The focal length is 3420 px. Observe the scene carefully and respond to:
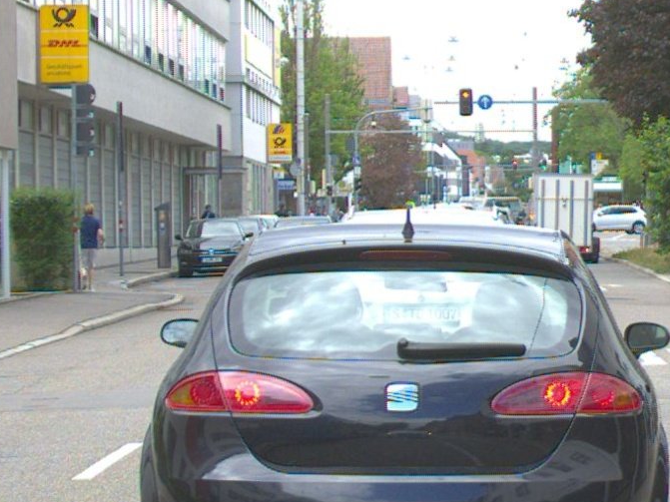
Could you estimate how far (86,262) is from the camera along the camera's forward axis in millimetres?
60747

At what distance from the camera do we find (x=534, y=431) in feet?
34.2

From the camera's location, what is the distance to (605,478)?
1042 centimetres

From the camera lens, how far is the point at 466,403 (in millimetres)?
10548

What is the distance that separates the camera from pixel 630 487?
1047 cm

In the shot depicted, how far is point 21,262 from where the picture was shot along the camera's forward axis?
55.6 m
